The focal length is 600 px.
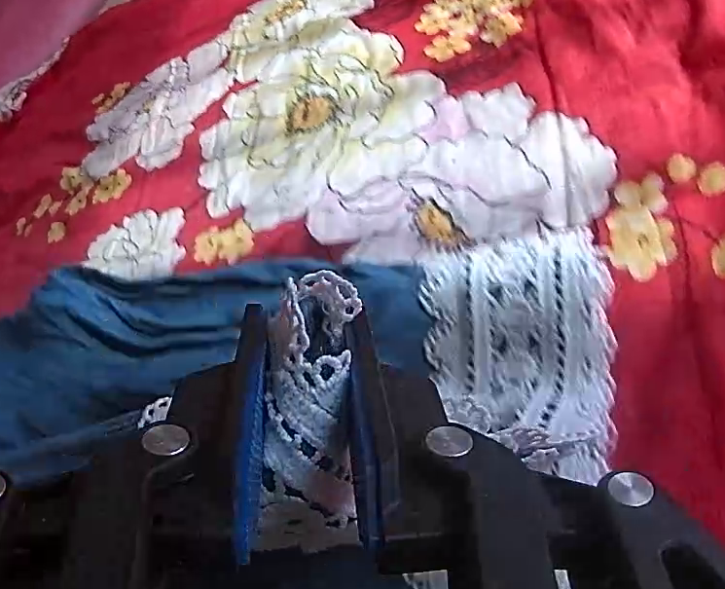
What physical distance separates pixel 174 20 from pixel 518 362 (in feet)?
1.858

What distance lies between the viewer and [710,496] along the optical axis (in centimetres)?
16.1

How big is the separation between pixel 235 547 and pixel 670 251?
0.638ft

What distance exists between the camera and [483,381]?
206 mm

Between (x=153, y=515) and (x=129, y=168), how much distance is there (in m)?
0.406

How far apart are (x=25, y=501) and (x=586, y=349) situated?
178 mm

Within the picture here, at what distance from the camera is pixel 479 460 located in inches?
3.28

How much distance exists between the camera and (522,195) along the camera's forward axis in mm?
254

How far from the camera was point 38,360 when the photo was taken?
0.954 feet

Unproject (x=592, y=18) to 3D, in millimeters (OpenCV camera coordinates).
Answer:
(125, -138, 273)

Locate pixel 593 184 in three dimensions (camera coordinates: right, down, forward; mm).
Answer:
(99, -43, 239)

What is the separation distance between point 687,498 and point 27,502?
18.0 centimetres

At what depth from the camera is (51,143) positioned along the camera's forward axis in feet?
1.753

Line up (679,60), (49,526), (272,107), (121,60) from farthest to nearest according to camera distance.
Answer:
1. (121,60)
2. (272,107)
3. (679,60)
4. (49,526)

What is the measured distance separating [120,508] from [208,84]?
1.403ft

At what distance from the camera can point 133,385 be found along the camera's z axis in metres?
0.276

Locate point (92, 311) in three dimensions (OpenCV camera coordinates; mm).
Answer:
(-140, 13, 292)

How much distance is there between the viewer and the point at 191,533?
7.1cm

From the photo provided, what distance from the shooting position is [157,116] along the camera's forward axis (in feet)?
1.479

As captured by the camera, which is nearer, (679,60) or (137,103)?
(679,60)

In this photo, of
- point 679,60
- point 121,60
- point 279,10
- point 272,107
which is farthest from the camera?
point 121,60

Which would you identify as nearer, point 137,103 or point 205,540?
point 205,540

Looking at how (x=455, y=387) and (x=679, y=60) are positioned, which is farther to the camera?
(x=679, y=60)
